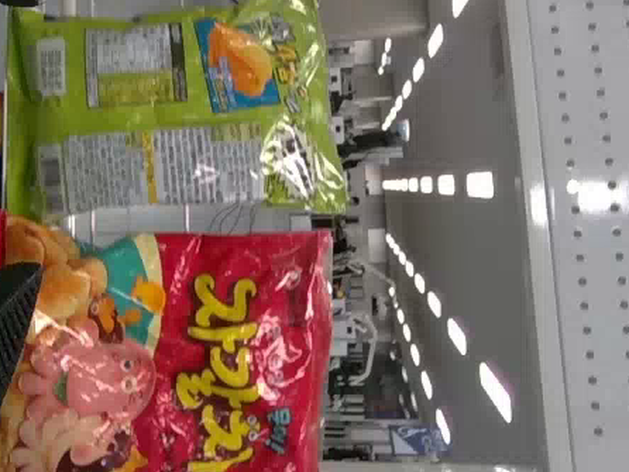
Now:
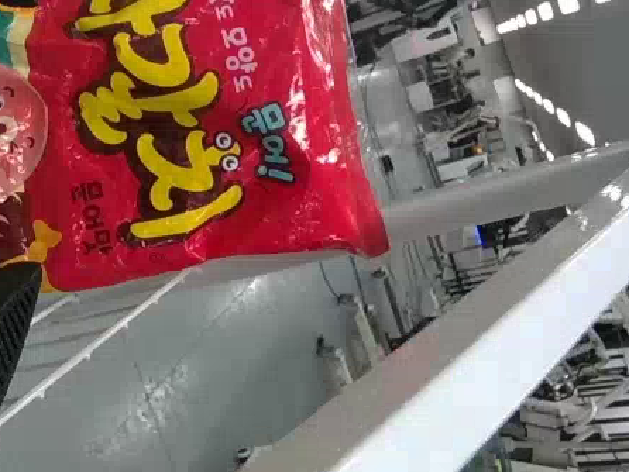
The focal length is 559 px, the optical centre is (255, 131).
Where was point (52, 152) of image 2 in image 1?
[154, 406]
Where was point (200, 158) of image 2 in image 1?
[237, 428]
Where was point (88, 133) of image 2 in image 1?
[176, 397]
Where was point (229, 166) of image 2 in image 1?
[251, 437]
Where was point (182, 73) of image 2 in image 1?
[243, 380]
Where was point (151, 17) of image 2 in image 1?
[234, 340]
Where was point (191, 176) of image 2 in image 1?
[229, 439]
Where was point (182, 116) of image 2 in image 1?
[234, 402]
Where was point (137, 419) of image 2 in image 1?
out of view
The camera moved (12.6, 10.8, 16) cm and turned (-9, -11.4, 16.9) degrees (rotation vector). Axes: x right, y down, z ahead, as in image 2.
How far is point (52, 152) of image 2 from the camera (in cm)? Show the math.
Match in image 1: (154, 406)
Lens distortion: small
Without the rotation = (154, 406) rotated by (9, 11.4, -16.9) degrees = (334, 305)
Disparity in x = 334 − 52 = 282 px
Pixels from centre = 334 − 255 = 79 px
Depth = (focal length × move right − pixels from centre × move ahead) / disparity = (559 × 12.6 − 79 × 16) / 282 = (7043.4 − 1264) / 282 = 5779.4 / 282 = 20.5 cm
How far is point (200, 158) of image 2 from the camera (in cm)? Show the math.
Match in image 1: (237, 428)
Lens distortion: small
Without the rotation = (237, 428) rotated by (9, 11.4, -16.9) degrees = (417, 307)
Disparity in x = 417 − 200 = 217 px
Pixels from centre = 417 − 255 = 162 px
Depth = (focal length × move right − pixels from centre × move ahead) / disparity = (559 × 12.6 − 162 × 16) / 217 = (7043.4 − 2592) / 217 = 4451.4 / 217 = 20.5 cm
